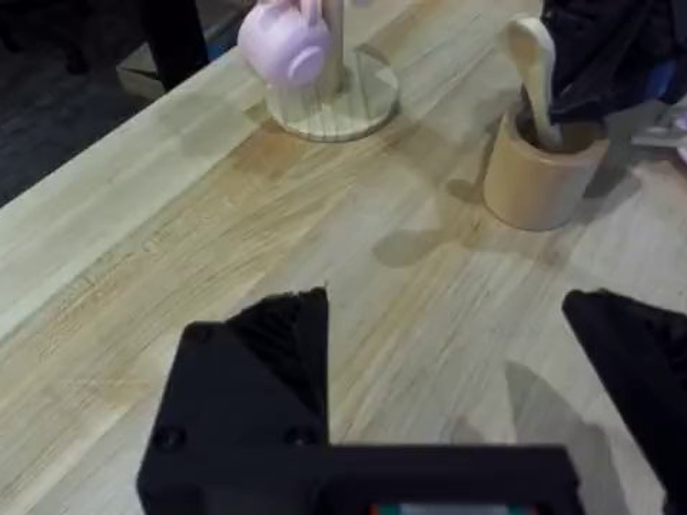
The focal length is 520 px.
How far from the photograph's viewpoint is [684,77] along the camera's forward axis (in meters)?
0.250

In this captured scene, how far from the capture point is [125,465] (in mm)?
246

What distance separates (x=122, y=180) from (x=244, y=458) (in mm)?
299

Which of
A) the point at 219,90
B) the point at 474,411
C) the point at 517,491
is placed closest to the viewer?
the point at 517,491

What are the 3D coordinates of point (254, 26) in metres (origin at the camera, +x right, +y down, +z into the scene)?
(-0.055, -0.142, 0.321)

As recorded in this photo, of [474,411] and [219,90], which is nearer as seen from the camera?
[474,411]

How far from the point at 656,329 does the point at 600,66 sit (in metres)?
0.164

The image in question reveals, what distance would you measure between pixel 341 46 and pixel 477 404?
9.91 inches

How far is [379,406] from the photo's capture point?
0.859ft

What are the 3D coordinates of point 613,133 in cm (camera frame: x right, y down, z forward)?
(19.1, -8.8, 37.6)

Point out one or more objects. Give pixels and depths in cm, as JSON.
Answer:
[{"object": "cup", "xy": [541, 176], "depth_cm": 28.9}]

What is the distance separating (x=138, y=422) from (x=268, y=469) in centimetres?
18.8

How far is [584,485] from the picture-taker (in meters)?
0.240

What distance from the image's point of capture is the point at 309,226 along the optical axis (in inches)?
12.96

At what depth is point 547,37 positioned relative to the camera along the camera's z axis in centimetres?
23.9

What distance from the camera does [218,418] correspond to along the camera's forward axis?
0.112m

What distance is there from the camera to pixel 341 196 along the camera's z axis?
344 millimetres

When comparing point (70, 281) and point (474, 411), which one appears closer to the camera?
point (474, 411)
